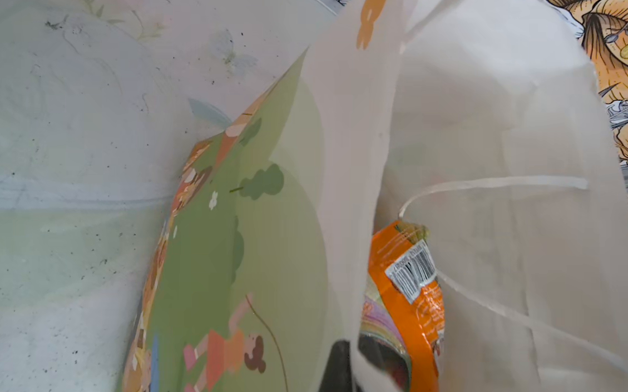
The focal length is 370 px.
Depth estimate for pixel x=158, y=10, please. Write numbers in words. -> thirty-two centimetres
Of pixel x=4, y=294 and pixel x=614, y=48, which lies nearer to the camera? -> pixel x=4, y=294
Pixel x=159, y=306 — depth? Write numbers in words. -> twenty-one centimetres
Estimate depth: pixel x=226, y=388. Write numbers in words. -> fourteen centimetres
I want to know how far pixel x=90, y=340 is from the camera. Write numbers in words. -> twenty-seven centimetres
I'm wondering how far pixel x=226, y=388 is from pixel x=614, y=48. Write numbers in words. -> fifty-eight centimetres
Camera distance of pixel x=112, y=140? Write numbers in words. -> twenty-nine centimetres
